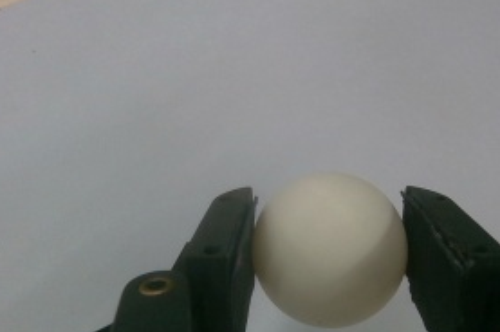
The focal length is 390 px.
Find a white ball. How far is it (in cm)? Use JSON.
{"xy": [329, 233], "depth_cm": 8.0}
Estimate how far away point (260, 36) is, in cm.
27.7
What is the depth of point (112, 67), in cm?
24.3
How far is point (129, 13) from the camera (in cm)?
27.0
